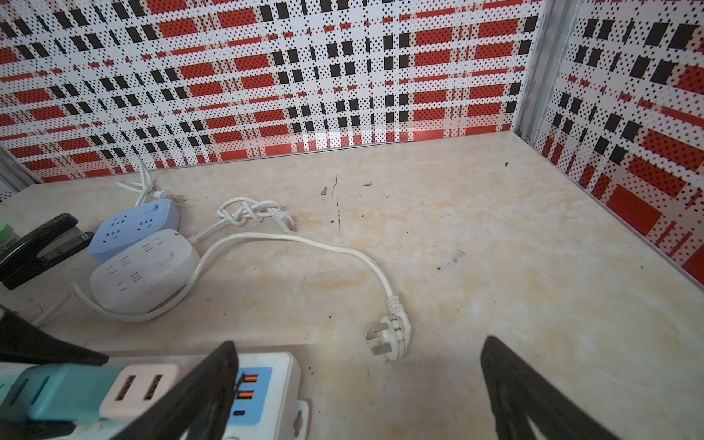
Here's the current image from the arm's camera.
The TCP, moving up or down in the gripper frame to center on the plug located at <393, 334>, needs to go 8.5 centimetres down.
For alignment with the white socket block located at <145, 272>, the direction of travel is left.
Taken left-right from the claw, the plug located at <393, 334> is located 3.2 centimetres right.
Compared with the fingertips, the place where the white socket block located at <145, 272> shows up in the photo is higher.
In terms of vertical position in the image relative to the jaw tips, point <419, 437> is further down.
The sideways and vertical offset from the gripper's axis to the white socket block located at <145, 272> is 24.0 centimetres left and 9.6 centimetres down.
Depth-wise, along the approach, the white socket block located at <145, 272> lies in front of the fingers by 16.6 centimetres.
